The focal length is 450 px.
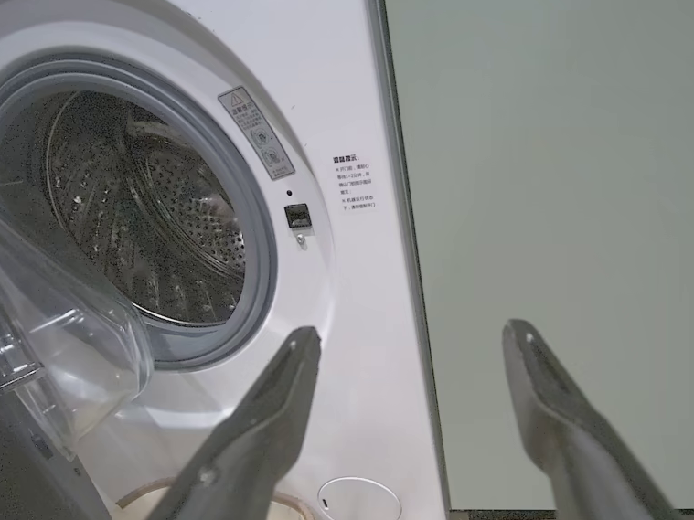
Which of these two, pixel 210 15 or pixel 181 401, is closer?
pixel 210 15

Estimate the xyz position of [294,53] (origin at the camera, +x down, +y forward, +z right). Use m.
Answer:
(-0.160, 0.361, -0.040)

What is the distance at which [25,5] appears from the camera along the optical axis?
1.347 feet

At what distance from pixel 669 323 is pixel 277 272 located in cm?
38.9

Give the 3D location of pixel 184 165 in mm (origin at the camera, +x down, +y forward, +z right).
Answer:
(-155, 793, -268)

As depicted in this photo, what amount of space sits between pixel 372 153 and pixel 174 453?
1.595ft

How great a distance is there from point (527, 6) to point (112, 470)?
0.754 metres

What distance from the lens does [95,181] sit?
0.773 metres

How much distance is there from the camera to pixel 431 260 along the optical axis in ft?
1.334

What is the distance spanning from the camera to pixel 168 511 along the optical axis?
2.52 inches

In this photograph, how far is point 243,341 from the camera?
0.530 m

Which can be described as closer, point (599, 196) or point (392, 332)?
point (599, 196)

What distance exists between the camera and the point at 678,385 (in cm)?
40.6

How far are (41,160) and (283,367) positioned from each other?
0.601m

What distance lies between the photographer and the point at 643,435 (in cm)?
44.0

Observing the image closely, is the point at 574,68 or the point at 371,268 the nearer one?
the point at 574,68

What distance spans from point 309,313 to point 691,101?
1.291 ft

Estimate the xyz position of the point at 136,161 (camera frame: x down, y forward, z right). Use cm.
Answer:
(-16.5, 81.0, -35.1)

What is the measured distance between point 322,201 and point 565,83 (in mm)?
228

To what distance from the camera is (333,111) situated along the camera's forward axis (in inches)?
14.66

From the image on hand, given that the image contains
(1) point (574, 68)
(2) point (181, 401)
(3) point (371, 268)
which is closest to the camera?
(1) point (574, 68)

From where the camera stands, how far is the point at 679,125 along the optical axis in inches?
12.38

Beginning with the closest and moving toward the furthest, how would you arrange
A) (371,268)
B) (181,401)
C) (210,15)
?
(210,15), (371,268), (181,401)
